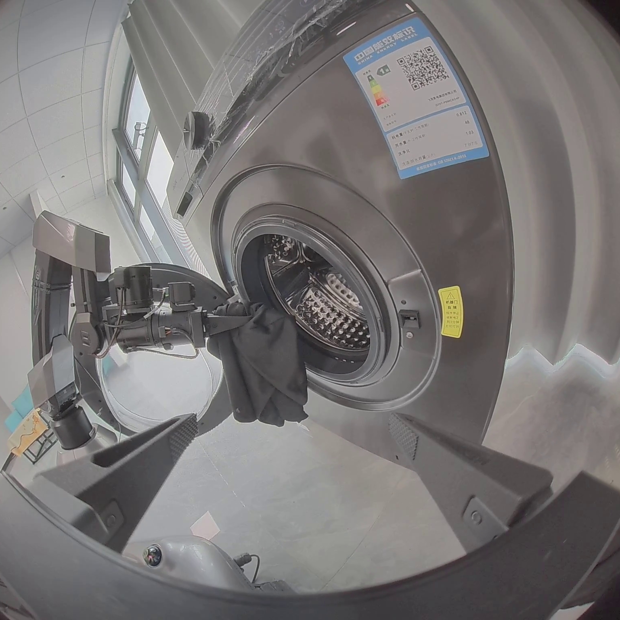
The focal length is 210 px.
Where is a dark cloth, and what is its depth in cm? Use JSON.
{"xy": [264, 369], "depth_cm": 33.1}
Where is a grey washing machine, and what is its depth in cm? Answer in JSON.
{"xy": [444, 184], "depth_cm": 11.2}
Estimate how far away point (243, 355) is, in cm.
32.3
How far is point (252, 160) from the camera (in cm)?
21.3
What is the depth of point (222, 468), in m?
0.616
